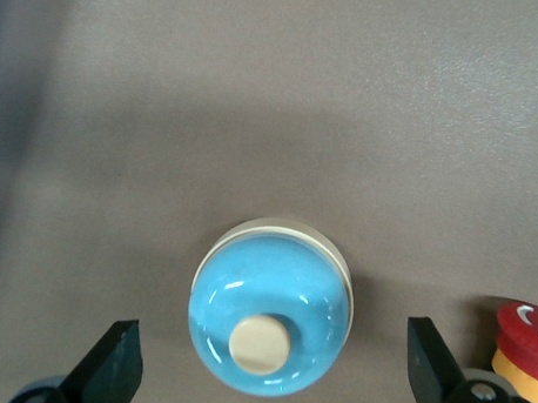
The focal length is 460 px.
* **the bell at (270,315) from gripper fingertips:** 0.8 inches
